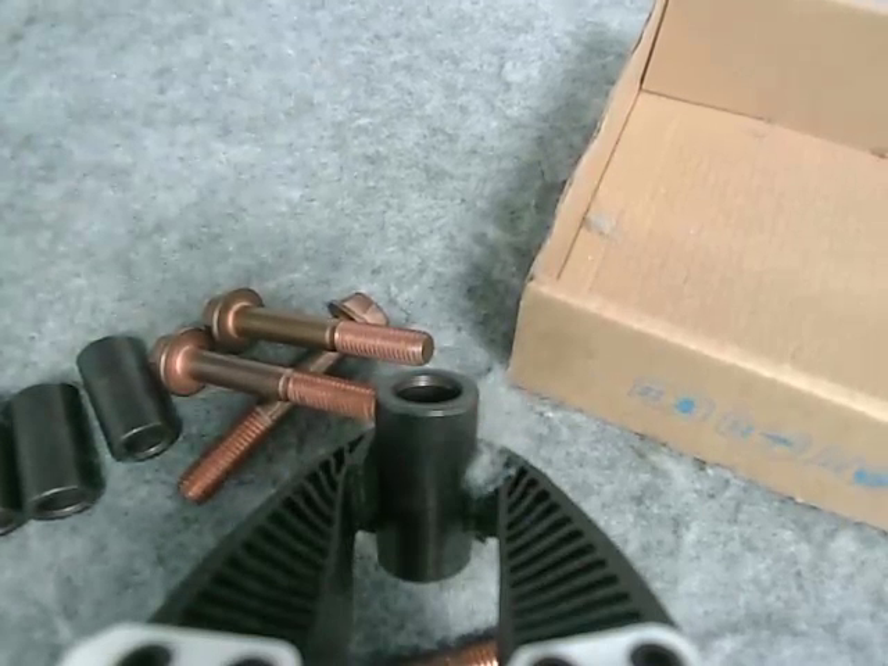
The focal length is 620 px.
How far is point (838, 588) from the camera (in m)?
0.159
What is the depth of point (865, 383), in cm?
18.8
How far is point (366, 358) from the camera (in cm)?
19.3
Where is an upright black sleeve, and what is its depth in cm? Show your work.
Pixel: (426, 415)
Opposite edges: (419, 582), (427, 372)
Size in pixels = √((427 − 419)² + (582 − 372)²) = 210 px
Real size ≈ 4.0 cm
Depth = focal length × real size ÷ size in pixels = 620 × 4.0 ÷ 210 = 11.8 cm
